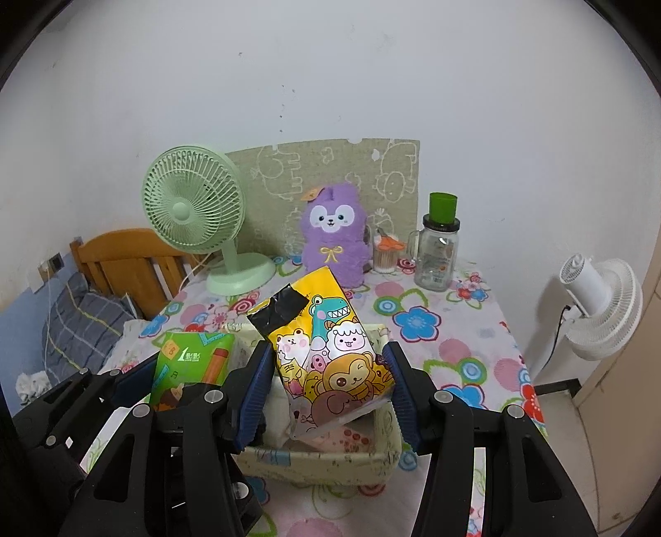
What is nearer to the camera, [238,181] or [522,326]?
[238,181]

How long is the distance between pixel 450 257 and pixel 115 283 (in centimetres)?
124.0

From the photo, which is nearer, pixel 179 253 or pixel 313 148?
pixel 313 148

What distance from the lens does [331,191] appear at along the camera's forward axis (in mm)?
529

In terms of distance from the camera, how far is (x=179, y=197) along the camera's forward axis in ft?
1.18

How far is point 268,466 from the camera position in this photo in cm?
16.9

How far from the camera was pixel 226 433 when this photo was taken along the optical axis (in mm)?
63

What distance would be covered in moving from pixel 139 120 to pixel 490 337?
102.7 centimetres

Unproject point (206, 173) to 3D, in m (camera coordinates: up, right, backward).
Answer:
(0.179, -0.199, -0.353)

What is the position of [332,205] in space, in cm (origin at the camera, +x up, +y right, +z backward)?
(15.8, 0.9, -50.5)

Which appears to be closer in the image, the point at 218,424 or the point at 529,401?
the point at 218,424

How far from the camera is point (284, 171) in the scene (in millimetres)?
545

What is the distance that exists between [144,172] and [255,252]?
1.502 feet

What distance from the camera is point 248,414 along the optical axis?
7.4 cm

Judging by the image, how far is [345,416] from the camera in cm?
9.0

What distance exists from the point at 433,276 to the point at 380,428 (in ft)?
1.10

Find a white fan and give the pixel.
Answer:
[599,306]

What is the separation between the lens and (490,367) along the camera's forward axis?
1.008 ft

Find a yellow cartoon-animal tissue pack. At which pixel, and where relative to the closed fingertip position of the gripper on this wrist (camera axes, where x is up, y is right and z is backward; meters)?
[326, 351], offset (0.008, -0.002, 0.025)
